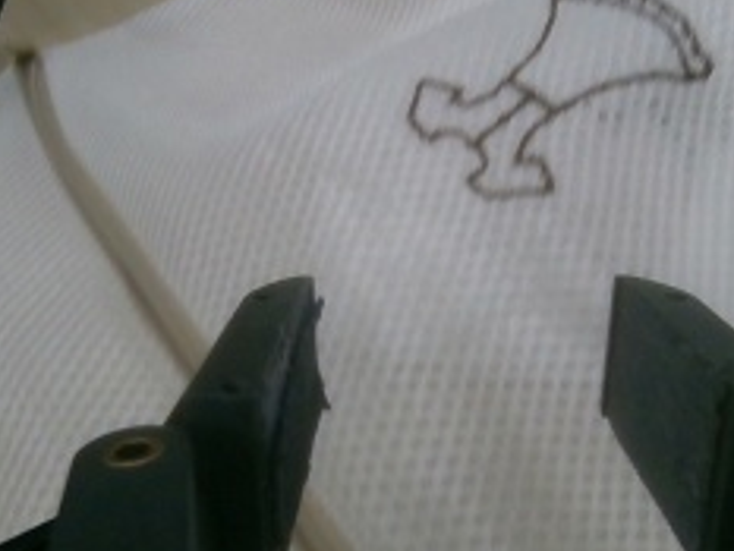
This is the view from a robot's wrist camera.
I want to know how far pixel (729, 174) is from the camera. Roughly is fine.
Approximately 176 mm.

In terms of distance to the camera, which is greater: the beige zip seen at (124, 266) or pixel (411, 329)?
The beige zip seen at (124, 266).

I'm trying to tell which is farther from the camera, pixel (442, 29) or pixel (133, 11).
Pixel (133, 11).

